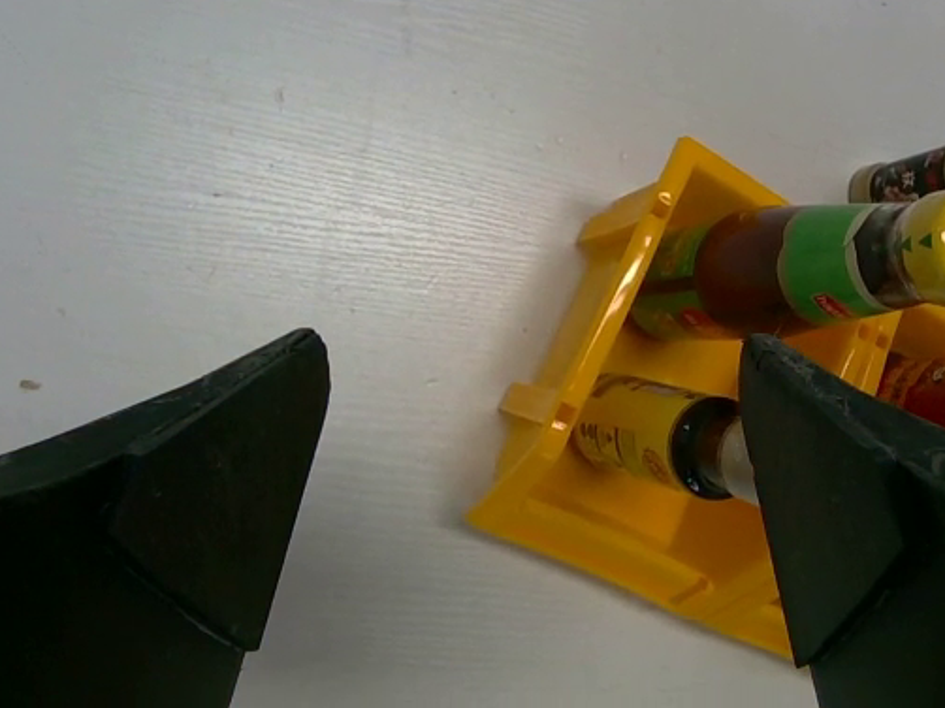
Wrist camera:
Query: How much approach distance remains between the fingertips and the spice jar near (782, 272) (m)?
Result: 0.075 meters more.
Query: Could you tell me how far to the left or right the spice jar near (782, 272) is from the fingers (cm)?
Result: Looks like 8.1 centimeters right.
